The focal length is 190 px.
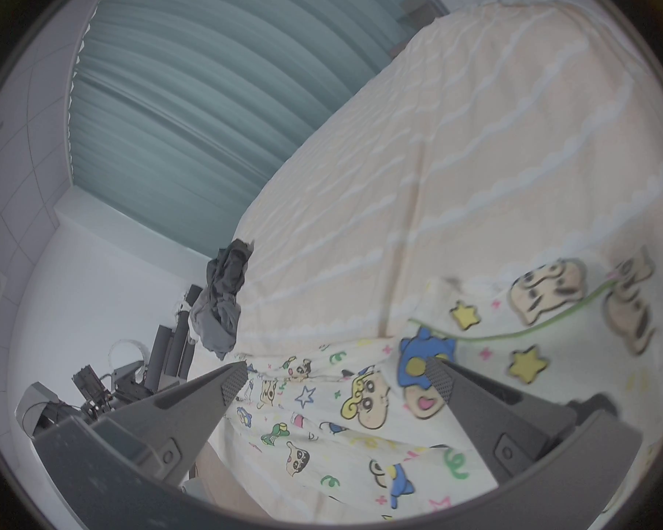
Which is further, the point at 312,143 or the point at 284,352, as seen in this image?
the point at 312,143

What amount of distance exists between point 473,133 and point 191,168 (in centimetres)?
197.7

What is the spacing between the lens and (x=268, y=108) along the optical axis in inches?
41.99

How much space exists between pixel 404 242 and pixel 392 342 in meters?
0.102

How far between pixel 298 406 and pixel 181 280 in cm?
271.9

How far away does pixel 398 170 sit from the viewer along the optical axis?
251 mm

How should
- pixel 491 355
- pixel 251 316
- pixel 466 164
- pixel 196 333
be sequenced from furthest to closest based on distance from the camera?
pixel 196 333, pixel 251 316, pixel 466 164, pixel 491 355

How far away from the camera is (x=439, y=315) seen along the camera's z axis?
0.395 ft

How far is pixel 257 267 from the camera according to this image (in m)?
0.547

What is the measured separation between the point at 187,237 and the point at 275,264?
92.78 inches

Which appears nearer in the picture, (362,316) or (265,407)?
(362,316)

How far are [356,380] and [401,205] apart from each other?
0.192 m

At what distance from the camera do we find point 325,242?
31.7 centimetres

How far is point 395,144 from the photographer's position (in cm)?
28.4

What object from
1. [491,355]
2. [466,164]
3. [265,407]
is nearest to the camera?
[491,355]

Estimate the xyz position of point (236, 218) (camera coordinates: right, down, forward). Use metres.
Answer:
(-1.017, -0.500, 1.872)

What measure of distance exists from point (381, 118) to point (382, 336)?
0.473 m

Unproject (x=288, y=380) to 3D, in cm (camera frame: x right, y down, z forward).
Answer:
(-5.2, 13.8, 20.3)

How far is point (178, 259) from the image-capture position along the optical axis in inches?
82.48

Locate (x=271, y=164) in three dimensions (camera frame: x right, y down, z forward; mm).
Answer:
(-492, -833, 1429)

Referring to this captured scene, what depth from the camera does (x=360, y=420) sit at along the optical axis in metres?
0.115

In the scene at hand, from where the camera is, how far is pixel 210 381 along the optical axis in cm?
5.8
